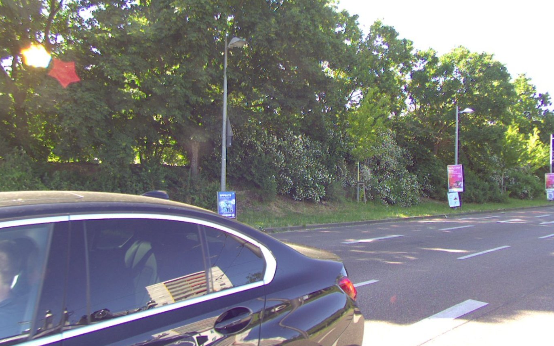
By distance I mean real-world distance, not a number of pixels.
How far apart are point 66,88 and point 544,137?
203 feet

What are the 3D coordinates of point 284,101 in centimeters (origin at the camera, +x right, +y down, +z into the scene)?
(23, -261, 1535)

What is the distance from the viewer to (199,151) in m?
16.6

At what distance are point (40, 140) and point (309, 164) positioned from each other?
13.4 metres

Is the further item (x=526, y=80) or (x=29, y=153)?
(x=526, y=80)

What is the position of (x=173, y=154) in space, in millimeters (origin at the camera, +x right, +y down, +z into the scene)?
(-5596, -964, 21115)

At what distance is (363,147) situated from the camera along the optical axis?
2189 cm

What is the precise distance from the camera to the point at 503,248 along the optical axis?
34.3ft

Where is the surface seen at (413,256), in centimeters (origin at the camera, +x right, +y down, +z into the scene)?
(297, 177, 921)

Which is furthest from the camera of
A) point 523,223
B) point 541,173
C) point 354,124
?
point 541,173

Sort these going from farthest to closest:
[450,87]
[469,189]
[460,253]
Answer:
[469,189] > [450,87] > [460,253]

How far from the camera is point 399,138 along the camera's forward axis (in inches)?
1244

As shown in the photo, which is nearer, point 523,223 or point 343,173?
point 523,223

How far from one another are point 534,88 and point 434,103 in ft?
75.4

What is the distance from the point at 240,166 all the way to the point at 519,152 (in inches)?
1151

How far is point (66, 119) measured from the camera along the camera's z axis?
11123mm

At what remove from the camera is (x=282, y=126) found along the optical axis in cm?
2316

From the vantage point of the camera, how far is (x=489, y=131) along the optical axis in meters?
29.4

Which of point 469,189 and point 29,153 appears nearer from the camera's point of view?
point 29,153

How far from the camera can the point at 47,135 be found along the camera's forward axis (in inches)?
620

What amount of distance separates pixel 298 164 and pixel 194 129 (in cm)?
659

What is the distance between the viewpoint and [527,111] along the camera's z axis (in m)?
53.6

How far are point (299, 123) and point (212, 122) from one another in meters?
9.98
